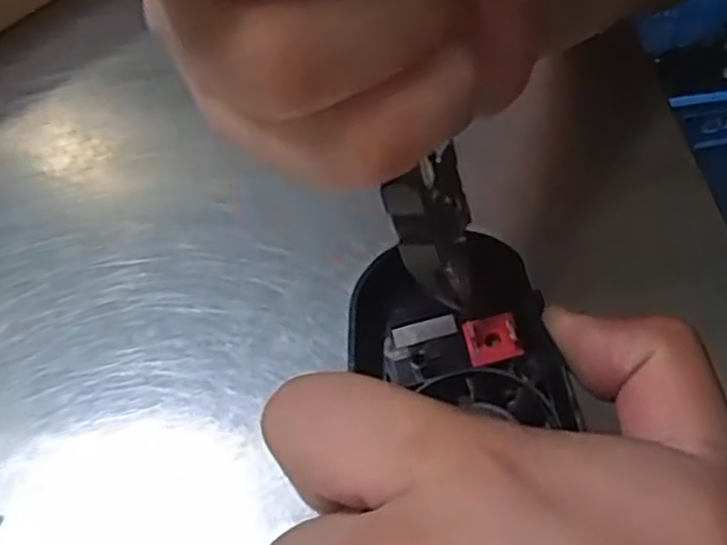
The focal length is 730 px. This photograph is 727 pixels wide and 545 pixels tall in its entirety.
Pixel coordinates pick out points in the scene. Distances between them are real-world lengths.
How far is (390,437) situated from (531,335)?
5.3 centimetres

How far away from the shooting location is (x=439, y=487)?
124 mm

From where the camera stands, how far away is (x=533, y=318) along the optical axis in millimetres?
176

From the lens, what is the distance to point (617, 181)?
0.279 metres

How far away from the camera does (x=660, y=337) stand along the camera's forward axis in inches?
5.87

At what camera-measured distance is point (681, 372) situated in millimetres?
145

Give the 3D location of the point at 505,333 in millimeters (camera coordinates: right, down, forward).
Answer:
(36, 15, 177)

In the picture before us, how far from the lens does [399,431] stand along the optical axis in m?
0.140

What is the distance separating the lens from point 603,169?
281 millimetres

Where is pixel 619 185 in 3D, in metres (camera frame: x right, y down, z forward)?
(0.102, -0.034, 0.278)

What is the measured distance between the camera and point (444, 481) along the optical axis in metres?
0.124

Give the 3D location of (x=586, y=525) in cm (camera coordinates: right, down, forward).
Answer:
(3.5, 3.9, 11.3)

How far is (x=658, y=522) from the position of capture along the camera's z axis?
4.47 inches
